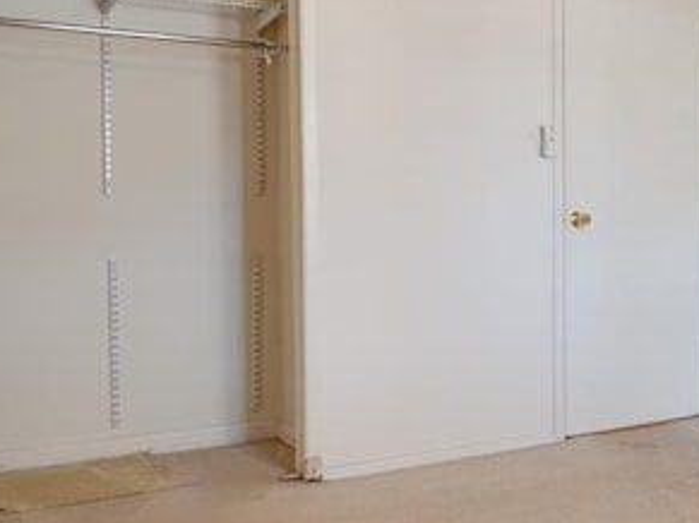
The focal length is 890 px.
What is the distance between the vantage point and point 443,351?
3.57 m

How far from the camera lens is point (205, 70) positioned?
3.89 metres

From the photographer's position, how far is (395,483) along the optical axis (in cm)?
334

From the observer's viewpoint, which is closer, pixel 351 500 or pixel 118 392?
pixel 351 500

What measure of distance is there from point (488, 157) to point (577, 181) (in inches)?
18.1

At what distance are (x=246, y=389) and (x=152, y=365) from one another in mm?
413

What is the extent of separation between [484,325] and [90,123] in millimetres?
1761

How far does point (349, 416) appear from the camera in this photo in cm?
344

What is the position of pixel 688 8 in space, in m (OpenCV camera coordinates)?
(1.59, -1.20, 3.97)

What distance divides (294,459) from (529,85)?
180 centimetres

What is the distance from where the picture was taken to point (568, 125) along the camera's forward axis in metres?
3.72

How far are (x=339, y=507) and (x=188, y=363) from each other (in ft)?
3.68

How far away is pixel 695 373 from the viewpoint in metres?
4.11

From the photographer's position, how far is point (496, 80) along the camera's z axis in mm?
3588

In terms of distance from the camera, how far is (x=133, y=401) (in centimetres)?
384

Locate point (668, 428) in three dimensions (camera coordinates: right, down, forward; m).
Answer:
(1.47, 0.77, 3.95)

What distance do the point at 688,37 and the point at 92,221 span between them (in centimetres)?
275

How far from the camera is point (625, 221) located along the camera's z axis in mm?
3895

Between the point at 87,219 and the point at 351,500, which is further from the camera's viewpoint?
the point at 87,219

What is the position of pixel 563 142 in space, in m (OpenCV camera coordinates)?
(0.92, -0.51, 3.72)
